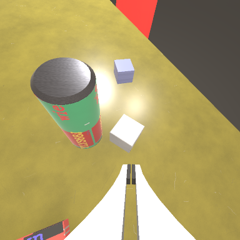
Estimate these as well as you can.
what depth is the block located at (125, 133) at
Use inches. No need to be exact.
8 in

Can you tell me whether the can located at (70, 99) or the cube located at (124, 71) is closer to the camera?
The can

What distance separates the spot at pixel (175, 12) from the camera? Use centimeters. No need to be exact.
180 cm

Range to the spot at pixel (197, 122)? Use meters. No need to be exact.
0.26 m

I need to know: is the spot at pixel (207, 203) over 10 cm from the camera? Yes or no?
Yes

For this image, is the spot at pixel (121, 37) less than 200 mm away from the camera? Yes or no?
No

